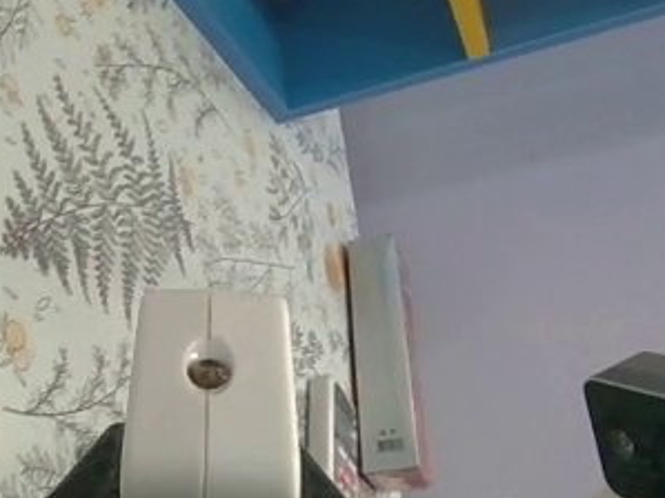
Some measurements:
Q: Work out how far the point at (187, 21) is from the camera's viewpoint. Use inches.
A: Estimated at 19.0 in.
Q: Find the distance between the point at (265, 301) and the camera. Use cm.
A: 11.4 cm from the camera.
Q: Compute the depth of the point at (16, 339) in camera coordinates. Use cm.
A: I'd estimate 26.7 cm.
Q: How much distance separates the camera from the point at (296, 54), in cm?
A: Approximately 60.4 cm.
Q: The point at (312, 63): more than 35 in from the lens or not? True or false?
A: false
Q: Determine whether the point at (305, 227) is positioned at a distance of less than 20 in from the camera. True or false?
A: false
